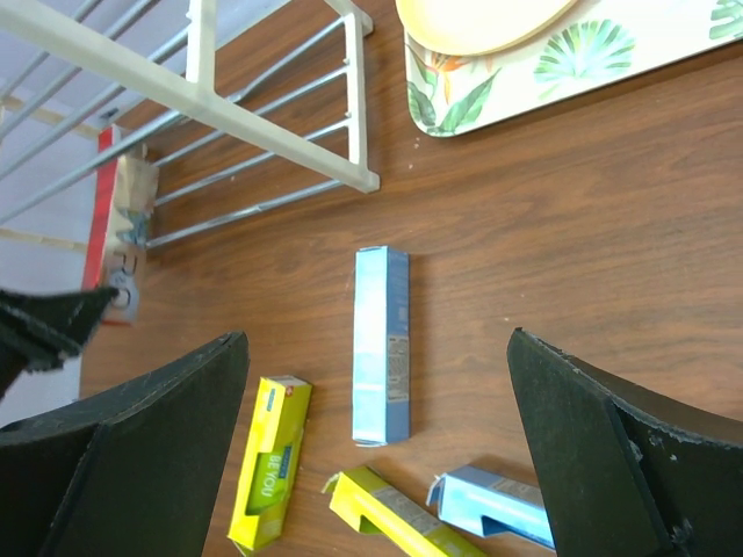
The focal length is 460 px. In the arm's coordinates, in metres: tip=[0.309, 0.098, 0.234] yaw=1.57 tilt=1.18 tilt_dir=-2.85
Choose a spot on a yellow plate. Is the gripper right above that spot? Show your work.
Yellow plate: at (457, 28)
Going straight down, the gripper lands at: (561, 362)
Offset right in the image ≈ -0.055 m
Offset up in the image ≈ 0.288 m
Image right, in the arm's axes = (cos(yaw), sin(yaw)) = (cos(1.57), sin(1.57)) = (0.001, 1.000)
Image up, in the arm's axes = (-sin(yaw), cos(yaw)) = (-1.000, 0.001)
Move = offset right × image right + offset up × image up = -0.055 × (0.001, 1.000) + 0.288 × (-1.000, 0.001) = (-0.288, -0.055) m
Goal = tip + move = (0.309, 0.098) + (-0.288, -0.055) = (0.021, 0.043) m
Length of the move = √((-0.288)² + (-0.055)²) = 0.293 m
Lined up (within 0.02 m)? 0.293 ≥ 0.02, so no
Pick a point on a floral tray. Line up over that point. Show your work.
Floral tray: at (607, 41)
Going straight down, the gripper lands at: (561, 362)
Offset right in the image ≈ 0.056 m
Offset up in the image ≈ 0.228 m
Image right, in the arm's axes = (cos(yaw), sin(yaw)) = (cos(1.57), sin(1.57)) = (0.001, 1.000)
Image up, in the arm's axes = (-sin(yaw), cos(yaw)) = (-1.000, 0.001)
Move = offset right × image right + offset up × image up = 0.056 × (0.001, 1.000) + 0.228 × (-1.000, 0.001) = (-0.228, 0.056) m
Goal = tip + move = (0.309, 0.098) + (-0.228, 0.056) = (0.081, 0.154) m
Length of the move = √((-0.228)² + 0.056²) = 0.235 m
Already lined up (within 0.02 m)? 0.235 ≥ 0.02, so no
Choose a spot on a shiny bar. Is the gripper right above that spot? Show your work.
Shiny bar: at (331, 185)
Going straight down, the gripper lands at: (561, 362)
Offset right in the image ≈ -0.189 m
Offset up in the image ≈ 0.173 m
Image right, in the arm's axes = (cos(yaw), sin(yaw)) = (cos(1.57), sin(1.57)) = (0.001, 1.000)
Image up, in the arm's axes = (-sin(yaw), cos(yaw)) = (-1.000, 0.001)
Move = offset right × image right + offset up × image up = -0.189 × (0.001, 1.000) + 0.173 × (-1.000, 0.001) = (-0.173, -0.189) m
Goal = tip + move = (0.309, 0.098) + (-0.173, -0.189) = (0.136, -0.091) m
Length of the move = √((-0.173)² + (-0.189)²) = 0.256 m
Lined up (within 0.02 m)? 0.256 ≥ 0.02, so no
